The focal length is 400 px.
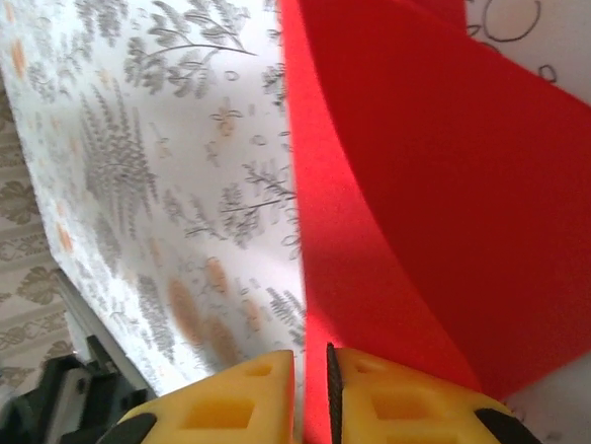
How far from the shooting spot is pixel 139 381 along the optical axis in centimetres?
36.3

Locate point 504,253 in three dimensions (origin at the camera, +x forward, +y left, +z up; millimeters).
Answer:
(60, -32, -5)

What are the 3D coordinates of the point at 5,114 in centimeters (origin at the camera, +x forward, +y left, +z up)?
(58.2, 42.3, 15.8)

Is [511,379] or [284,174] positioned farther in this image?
[284,174]

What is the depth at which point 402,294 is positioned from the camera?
0.241 ft

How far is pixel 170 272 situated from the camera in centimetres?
22.2

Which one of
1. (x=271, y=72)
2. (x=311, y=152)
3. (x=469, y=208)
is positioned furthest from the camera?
(x=271, y=72)

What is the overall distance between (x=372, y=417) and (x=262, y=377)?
0.023m

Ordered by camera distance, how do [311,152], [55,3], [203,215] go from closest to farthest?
[311,152] < [203,215] < [55,3]

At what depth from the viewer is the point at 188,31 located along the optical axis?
141 millimetres

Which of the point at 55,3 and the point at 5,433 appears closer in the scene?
the point at 5,433

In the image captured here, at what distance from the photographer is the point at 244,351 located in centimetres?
17.4

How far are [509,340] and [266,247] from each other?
8.8cm

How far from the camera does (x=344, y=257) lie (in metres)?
0.081

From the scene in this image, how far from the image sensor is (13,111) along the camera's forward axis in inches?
21.35

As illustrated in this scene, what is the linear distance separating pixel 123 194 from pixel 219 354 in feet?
0.397

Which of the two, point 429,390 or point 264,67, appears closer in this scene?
point 429,390

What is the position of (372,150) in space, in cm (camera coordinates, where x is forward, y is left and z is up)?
(6.8, -1.4, 1.2)

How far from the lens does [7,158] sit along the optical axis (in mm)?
595

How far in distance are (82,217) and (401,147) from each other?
0.376 m

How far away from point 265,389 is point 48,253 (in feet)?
2.335

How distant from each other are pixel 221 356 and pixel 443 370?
0.480 ft

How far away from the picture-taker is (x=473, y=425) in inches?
2.27
